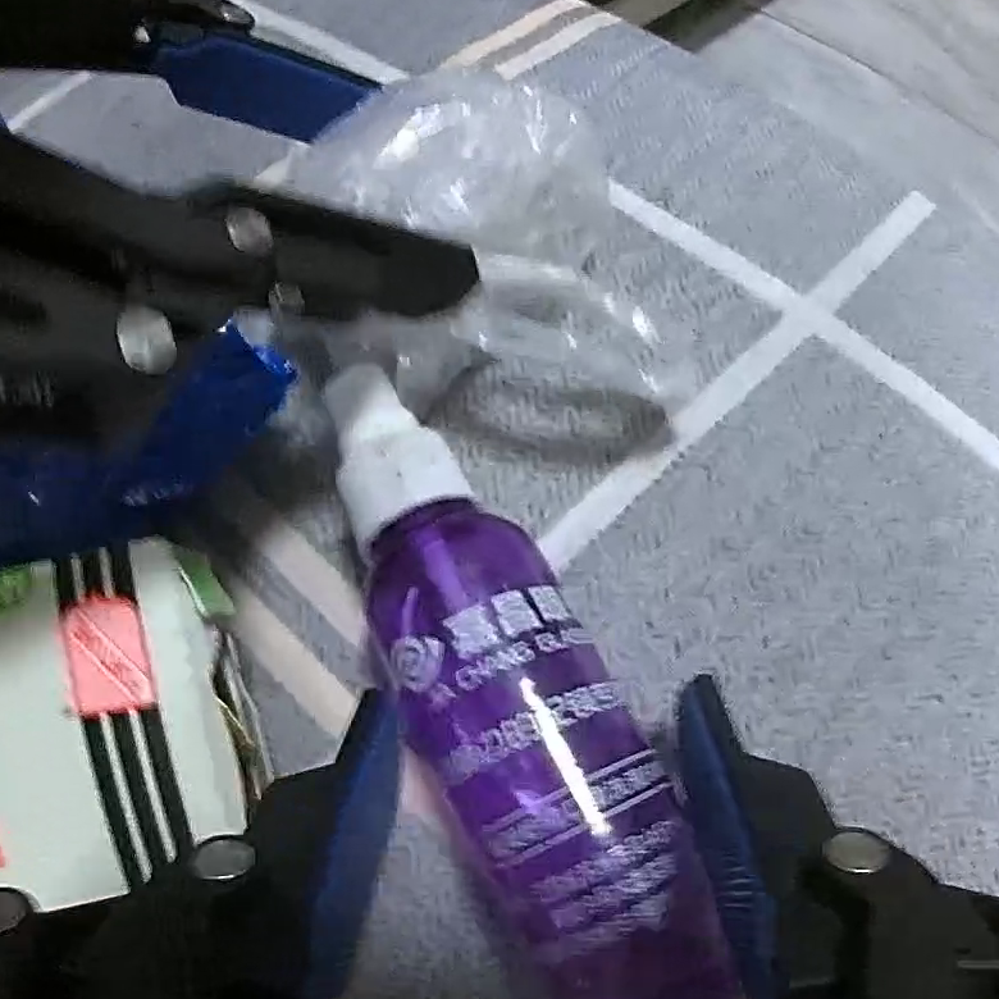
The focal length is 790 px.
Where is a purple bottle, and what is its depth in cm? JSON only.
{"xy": [573, 819], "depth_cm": 10.2}
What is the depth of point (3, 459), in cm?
12.0
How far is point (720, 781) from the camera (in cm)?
9.5
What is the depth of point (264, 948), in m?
0.065
